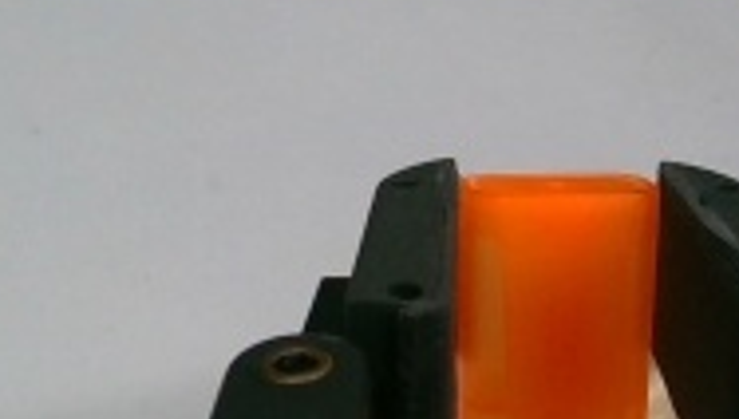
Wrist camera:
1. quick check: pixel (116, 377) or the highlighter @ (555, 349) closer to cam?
The highlighter @ (555, 349) is in front.
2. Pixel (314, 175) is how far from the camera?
The camera is 34.4 cm from pixel (314, 175).
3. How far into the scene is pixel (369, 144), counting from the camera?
Depth: 36.5 cm.
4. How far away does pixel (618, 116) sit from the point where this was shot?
That's 42.4 cm.
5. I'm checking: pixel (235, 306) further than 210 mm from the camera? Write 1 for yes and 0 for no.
1
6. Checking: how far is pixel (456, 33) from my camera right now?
It's about 43.4 cm away.
